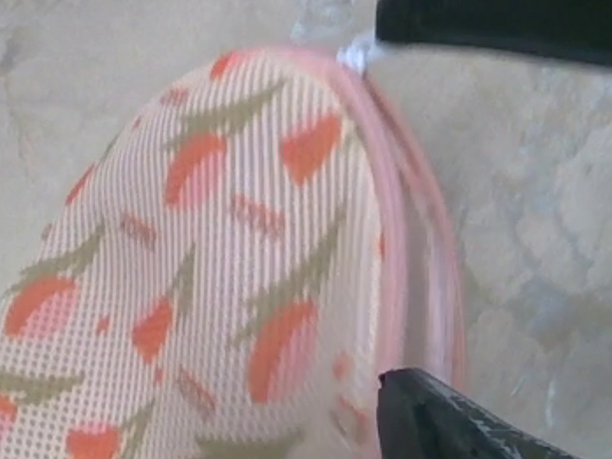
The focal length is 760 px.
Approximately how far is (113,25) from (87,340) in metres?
0.186

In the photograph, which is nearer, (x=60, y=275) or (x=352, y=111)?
(x=352, y=111)

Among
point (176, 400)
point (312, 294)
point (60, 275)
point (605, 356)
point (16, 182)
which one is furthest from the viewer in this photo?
point (16, 182)

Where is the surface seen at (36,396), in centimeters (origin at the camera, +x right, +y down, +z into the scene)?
(-8.9, 5.5, 23.8)

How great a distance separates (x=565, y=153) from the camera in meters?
0.338

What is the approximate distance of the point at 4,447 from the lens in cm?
23.2

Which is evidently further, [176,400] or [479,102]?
[479,102]

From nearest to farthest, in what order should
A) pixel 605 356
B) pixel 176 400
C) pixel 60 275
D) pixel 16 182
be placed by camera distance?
pixel 176 400
pixel 60 275
pixel 605 356
pixel 16 182

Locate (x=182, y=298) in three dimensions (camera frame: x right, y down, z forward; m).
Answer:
(-0.037, 0.020, 0.222)

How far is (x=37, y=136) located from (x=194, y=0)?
0.334ft

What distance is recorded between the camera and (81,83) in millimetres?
355

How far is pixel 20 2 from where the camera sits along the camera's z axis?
373 millimetres

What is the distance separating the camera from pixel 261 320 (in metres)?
0.200

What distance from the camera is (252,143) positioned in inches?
8.74

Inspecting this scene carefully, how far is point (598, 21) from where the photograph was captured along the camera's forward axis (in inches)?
7.17

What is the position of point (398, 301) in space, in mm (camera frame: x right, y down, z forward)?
(21, 17, 181)

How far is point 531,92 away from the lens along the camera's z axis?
35.0cm

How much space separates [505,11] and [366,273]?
0.232ft

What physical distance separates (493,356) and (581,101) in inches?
4.86

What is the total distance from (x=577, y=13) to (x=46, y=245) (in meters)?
0.183

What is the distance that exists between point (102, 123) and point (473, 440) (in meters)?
0.275

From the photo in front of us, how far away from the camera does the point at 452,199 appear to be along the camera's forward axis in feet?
1.085

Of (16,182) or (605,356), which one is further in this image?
(16,182)
